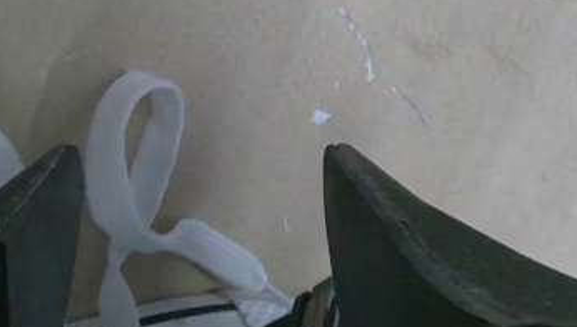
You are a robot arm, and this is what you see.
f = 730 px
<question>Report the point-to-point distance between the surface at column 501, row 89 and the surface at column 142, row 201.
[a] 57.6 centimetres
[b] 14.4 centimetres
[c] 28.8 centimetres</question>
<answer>[b]</answer>
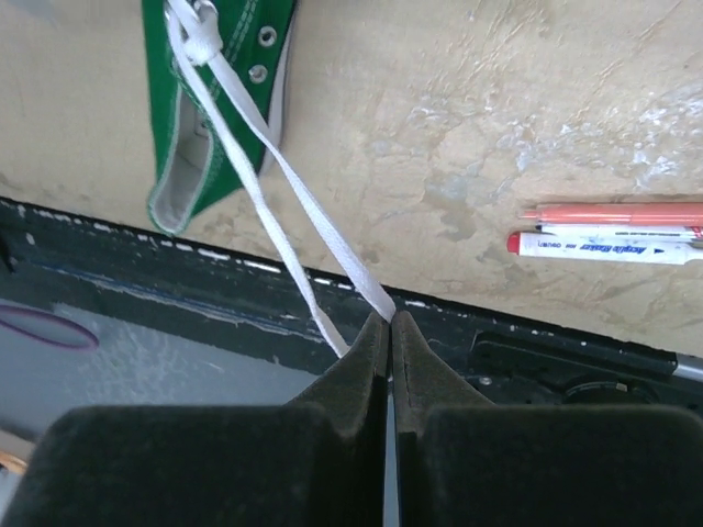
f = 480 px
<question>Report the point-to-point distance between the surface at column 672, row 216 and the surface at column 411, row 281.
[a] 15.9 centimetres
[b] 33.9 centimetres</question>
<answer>[a]</answer>
